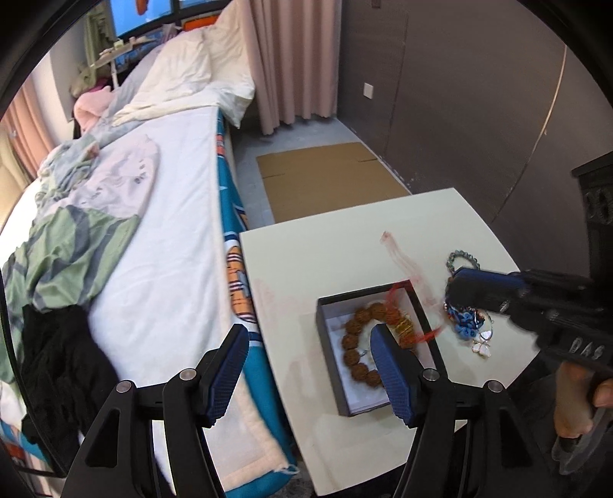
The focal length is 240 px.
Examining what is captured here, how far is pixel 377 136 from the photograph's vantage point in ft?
3.93

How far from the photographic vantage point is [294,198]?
1053mm

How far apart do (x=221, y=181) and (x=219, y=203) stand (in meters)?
0.08

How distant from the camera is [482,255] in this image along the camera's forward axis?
0.32 metres

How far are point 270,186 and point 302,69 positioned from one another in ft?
2.93

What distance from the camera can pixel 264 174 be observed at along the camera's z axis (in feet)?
3.84

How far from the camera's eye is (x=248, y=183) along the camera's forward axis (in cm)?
112.4

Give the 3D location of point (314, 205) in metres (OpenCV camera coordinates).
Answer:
(0.030, -0.267, 1.023)

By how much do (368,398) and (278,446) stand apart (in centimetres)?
10.7

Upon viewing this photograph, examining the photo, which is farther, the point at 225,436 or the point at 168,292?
the point at 168,292

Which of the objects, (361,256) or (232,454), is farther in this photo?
(361,256)

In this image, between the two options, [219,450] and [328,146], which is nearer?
[219,450]

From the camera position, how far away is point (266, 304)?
0.931 feet

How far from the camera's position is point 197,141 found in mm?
552

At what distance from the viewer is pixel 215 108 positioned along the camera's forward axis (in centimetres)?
73.0

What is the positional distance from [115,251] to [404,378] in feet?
1.50

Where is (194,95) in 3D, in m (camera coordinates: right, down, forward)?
(-0.508, -0.764, 0.759)

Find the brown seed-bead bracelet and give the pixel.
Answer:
[368, 345]
